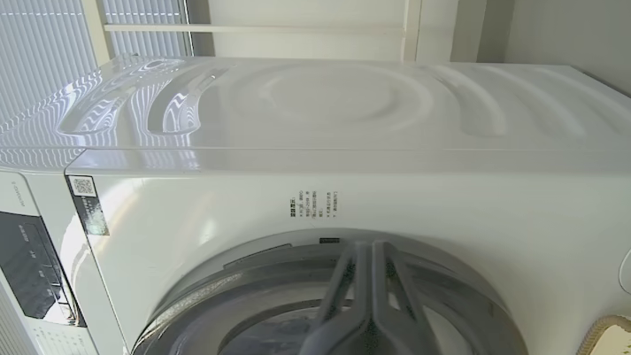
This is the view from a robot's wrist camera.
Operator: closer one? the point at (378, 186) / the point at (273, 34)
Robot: the point at (378, 186)
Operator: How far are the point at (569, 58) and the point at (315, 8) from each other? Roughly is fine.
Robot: roughly 61 cm
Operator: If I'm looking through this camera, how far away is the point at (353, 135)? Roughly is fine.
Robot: roughly 45 cm
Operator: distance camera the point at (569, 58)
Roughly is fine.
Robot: roughly 73 cm
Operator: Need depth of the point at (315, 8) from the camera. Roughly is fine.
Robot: roughly 108 cm
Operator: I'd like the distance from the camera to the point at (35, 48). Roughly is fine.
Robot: roughly 118 cm
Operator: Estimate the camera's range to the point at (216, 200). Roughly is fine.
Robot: roughly 40 cm
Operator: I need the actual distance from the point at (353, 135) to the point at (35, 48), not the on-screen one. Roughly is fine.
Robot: roughly 110 cm
